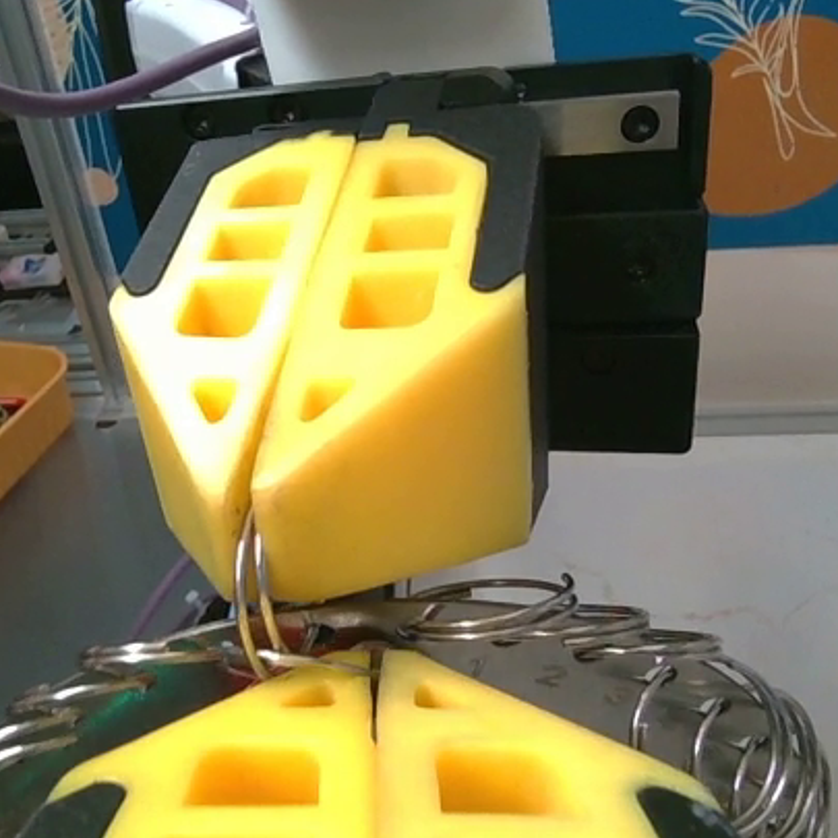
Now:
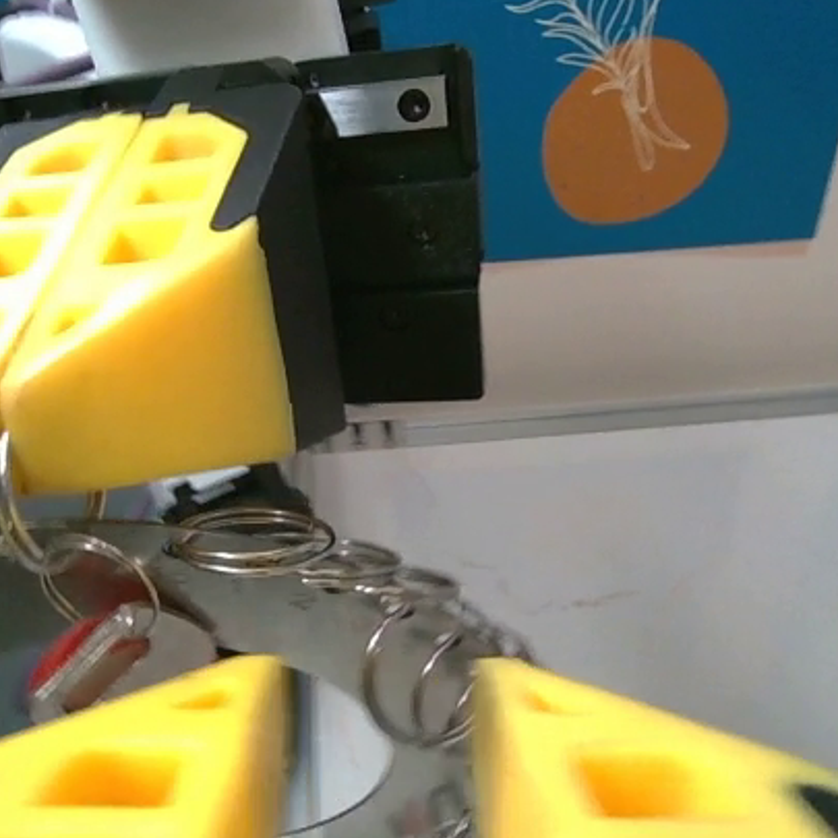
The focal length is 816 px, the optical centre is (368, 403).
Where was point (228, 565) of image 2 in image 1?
moved
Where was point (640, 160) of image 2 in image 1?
[779, 148]
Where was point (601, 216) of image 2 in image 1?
[732, 208]
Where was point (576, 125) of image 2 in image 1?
hidden
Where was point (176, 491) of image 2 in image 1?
hidden
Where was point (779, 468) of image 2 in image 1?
out of view
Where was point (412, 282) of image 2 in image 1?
moved
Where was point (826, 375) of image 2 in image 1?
out of view
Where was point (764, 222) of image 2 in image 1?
out of view
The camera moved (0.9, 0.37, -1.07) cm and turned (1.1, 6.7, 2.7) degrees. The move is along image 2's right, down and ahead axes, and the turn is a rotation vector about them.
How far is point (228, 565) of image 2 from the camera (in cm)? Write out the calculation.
Same point in image 1: it moved, so can't triangulate
Estimated depth: about 11.4 cm
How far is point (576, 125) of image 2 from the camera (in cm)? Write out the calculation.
Same point in image 1: hidden, so can't triangulate
Estimated depth: about 68.7 cm
